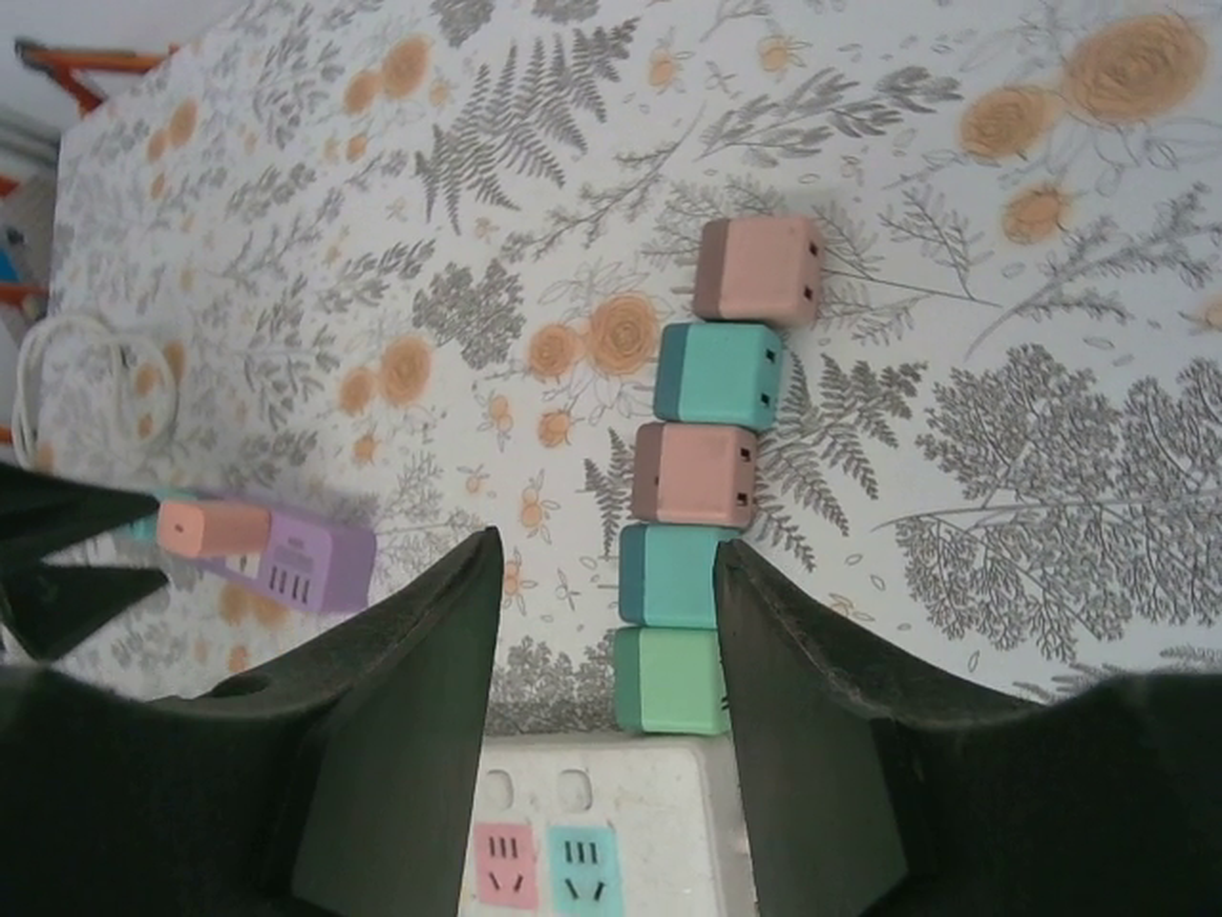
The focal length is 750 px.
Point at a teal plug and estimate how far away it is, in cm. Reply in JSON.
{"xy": [718, 367], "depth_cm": 29.9}
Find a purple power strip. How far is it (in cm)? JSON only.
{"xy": [316, 562], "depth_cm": 41.1}
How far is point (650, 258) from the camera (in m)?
0.354
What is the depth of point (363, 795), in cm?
6.9
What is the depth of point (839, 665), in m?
0.082
